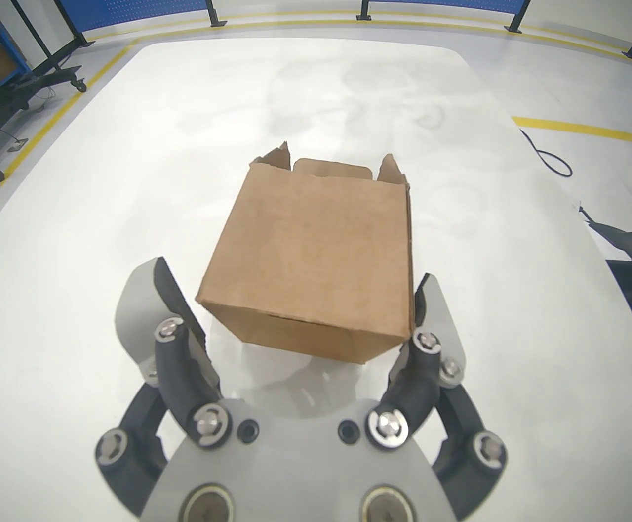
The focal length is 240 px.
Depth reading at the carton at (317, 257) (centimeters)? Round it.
The depth of the carton at (317, 257) is 10 centimeters.

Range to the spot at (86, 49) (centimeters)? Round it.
In camera coordinates, the spot at (86, 49) has a depth of 218 centimeters.

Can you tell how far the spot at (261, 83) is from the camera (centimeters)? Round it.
Looking through the camera, the spot at (261, 83) is about 33 centimeters away.

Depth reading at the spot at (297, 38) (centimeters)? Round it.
The spot at (297, 38) is at a depth of 42 centimeters.

